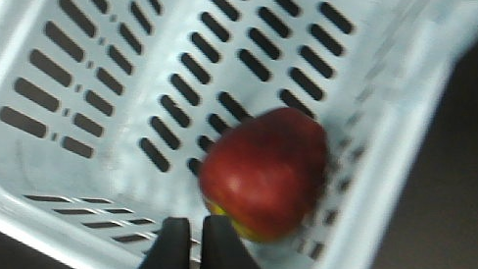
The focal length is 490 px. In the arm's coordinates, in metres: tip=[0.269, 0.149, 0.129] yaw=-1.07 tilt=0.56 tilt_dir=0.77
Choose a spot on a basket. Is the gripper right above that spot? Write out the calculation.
Basket: pixel (137, 31)
Spot straight below the gripper: (245, 230)
Error right in the picture ≈ -0.073 m
Error up in the picture ≈ 0.135 m
Picture right, in the arm's axes = (cos(yaw), sin(yaw)) = (cos(-1.07), sin(-1.07)) = (0.480, -0.877)
Picture up, in the arm's axes = (-sin(yaw), cos(yaw)) = (0.877, 0.480)
Move = error right × picture right + error up × picture up = -0.073 × (0.480, -0.877) + 0.135 × (0.877, 0.480) = (0.083, 0.129) m
Target = tip + move = (0.269, 0.149) + (0.083, 0.129) = (0.352, 0.278) m
Distance to move = √(0.083² + 0.129²) = 0.153 m
Lined up (within 0.02 m)? 0.153 ≥ 0.02, so no
